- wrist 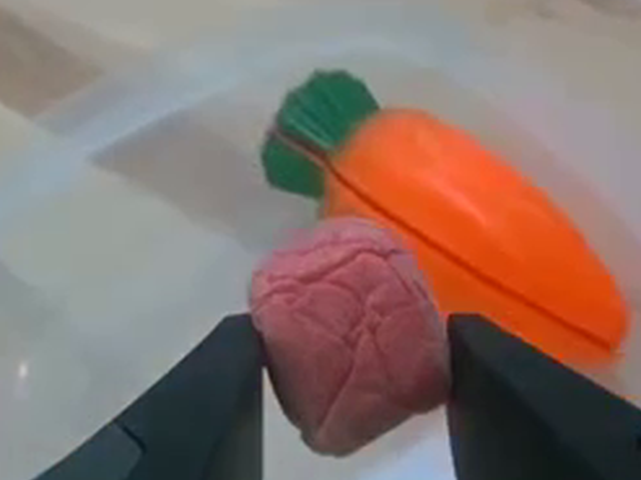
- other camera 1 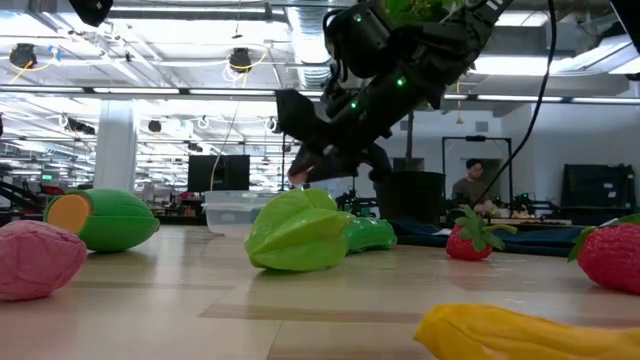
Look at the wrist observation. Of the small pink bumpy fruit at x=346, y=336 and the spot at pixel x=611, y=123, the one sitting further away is the spot at pixel x=611, y=123.
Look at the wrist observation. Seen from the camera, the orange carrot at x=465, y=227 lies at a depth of 0.175 m.
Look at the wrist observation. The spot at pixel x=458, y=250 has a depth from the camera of 0.174 m.
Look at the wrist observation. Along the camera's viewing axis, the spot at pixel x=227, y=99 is 0.271 m out.
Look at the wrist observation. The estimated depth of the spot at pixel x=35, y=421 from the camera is 0.216 m.
